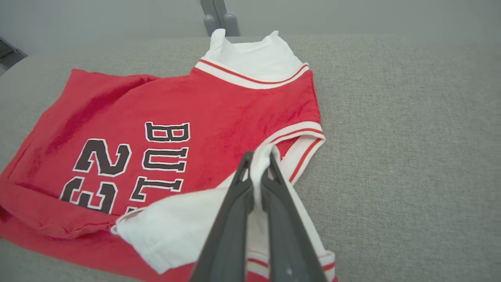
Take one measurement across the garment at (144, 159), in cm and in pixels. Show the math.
True size ≈ 37.4 cm
Edge pixels: (41, 252), (281, 38)
Size in the image = √((281 − 41)² + (252 − 38)²) = 322 px
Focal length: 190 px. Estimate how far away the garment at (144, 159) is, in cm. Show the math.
Depth = focal length × true size ÷ size in the image = 190 × 37.4 ÷ 322 = 22.1 cm
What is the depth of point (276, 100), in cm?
21.3
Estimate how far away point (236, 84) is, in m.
0.24
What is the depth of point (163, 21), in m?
0.64
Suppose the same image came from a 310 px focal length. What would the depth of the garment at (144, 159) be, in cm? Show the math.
Depth = focal length × true size ÷ size in the image = 310 × 37.4 ÷ 322 = 36.0 cm
